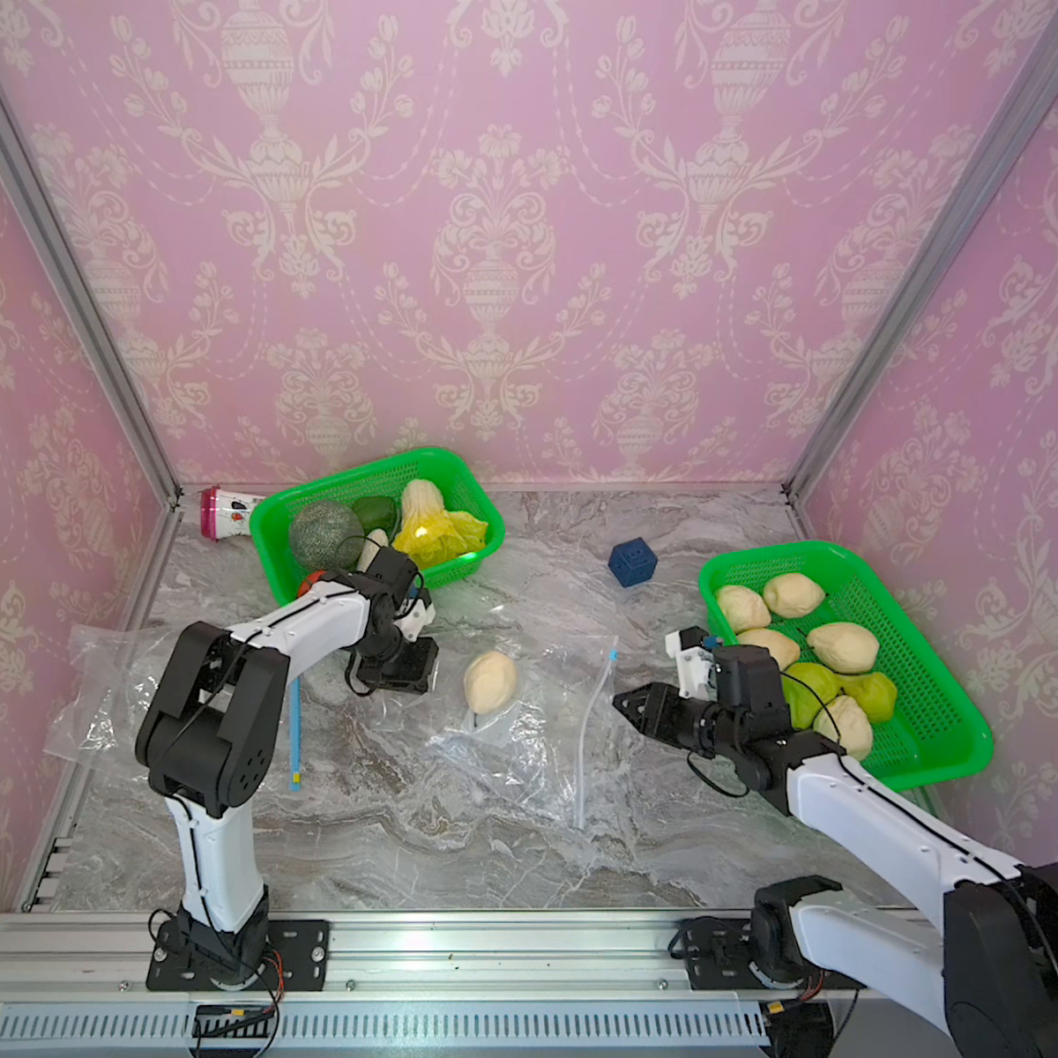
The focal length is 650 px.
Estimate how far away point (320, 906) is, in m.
0.79
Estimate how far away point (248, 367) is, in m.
1.06
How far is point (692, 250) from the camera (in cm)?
90.9
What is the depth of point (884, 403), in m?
1.03
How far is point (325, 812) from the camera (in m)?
0.86
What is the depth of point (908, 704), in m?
0.92
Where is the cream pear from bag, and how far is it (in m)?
(840, 646), 0.943 m
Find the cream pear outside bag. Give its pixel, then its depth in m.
(745, 611), 0.985 m
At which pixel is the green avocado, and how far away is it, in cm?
(375, 511), 111.4 cm
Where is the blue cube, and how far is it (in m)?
(631, 561), 1.056 m
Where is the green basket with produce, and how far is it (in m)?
(425, 506), 1.084 m
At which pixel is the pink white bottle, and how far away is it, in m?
(224, 513), 1.094 m
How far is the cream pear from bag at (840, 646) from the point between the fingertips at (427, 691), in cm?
59.9
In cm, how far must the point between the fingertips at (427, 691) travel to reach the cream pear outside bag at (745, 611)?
49.2
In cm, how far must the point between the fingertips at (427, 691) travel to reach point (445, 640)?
10.7
